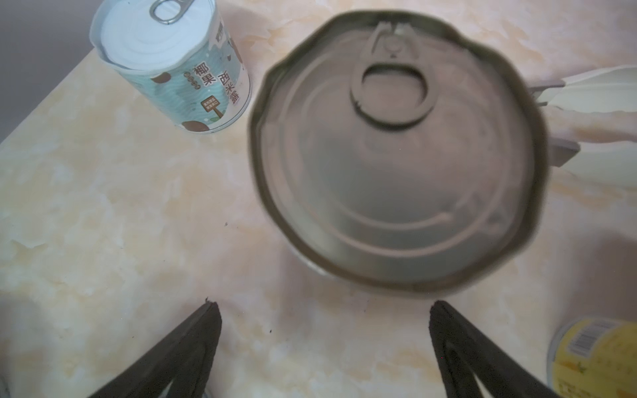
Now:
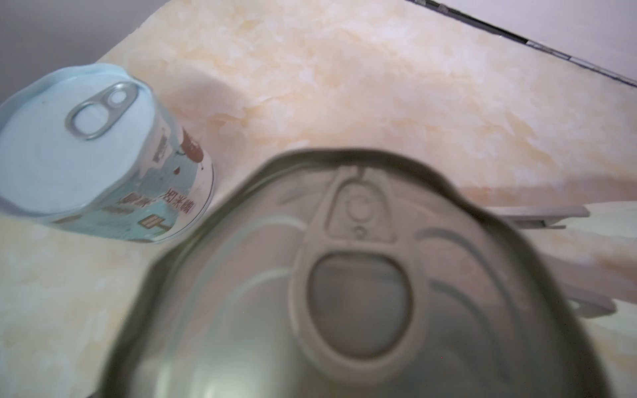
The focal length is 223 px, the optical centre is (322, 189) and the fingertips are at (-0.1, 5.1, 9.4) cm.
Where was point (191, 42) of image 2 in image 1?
out of view
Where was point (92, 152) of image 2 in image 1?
[172, 31]
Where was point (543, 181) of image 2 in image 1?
[532, 74]
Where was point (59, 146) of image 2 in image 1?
[146, 27]
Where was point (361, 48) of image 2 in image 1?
out of view
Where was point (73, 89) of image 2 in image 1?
out of view
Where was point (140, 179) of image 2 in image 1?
[208, 51]
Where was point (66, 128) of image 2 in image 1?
[151, 16]
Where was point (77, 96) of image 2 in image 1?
out of view
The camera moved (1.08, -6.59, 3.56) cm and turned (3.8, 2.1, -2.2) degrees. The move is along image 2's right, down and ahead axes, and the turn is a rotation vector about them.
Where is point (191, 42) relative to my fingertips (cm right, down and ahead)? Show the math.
Match in image 1: out of view, so can't triangulate
Depth by eye ≈ 20.2 cm
Right of the camera ≈ -11.9 cm
Down from the camera ≈ -12.4 cm
From the fingertips = (right, down, depth) - fingertips = (-11.9, -12.4, 20.2) - (-0.1, 5.1, 9.4) = (-11.8, -17.5, 10.8) cm
Between the fingers? no
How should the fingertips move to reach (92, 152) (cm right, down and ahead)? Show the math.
Match in image 1: (172, 31)
Lens distortion: small, but non-square pixels can throw off triangulation
Depth by eye ≈ 9.6 cm
Right of the camera = (x - centre x) × depth / focal length = (92 - 322) × 9.6 / 223 = -9.9 cm
Down from the camera = (y - centre y) × depth / focal length = (152 - 189) × 9.6 / 223 = -1.6 cm
From the fingertips = (right, down, depth) - fingertips = (-9.9, -1.6, 9.6) - (-0.1, 5.1, 9.4) = (-9.8, -6.7, 0.2) cm
Between the fingers? no
